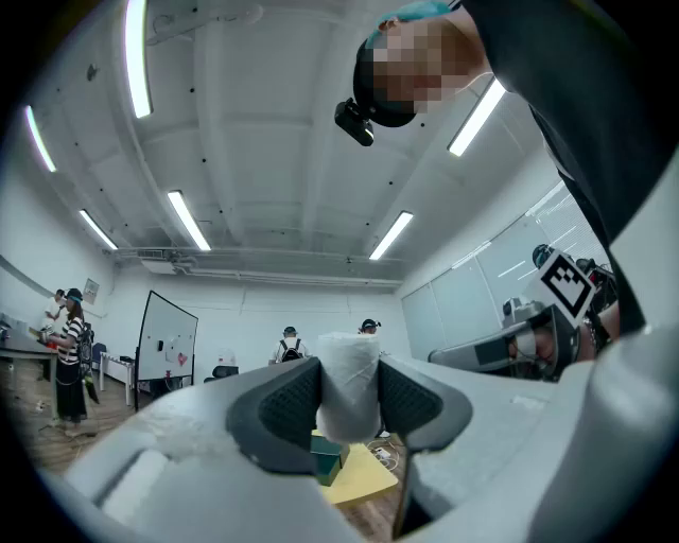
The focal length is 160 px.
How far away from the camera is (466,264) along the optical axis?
2224mm

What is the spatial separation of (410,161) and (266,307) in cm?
375.0

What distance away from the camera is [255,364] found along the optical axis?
2.581 meters

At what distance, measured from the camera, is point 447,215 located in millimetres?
2581

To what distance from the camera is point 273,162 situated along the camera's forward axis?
196.1 centimetres

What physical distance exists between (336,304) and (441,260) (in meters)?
2.383

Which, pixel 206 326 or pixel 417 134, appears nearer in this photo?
pixel 417 134

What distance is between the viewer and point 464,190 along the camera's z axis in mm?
2183

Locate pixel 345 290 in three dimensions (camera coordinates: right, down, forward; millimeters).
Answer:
(39, 357, 3860)

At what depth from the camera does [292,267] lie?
11.833 ft

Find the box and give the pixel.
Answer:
[330, 458]

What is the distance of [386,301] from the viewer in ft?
13.064

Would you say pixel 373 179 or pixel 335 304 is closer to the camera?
pixel 373 179

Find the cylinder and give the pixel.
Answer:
(348, 387)

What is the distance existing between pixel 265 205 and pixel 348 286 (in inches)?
100.38

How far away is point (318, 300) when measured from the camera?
3.553 m

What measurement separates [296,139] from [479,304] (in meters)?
3.490

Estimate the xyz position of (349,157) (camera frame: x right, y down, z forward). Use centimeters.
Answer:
(8.5, -171.7, 202.5)

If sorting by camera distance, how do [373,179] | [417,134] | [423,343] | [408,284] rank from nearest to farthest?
[417,134] < [373,179] < [423,343] < [408,284]
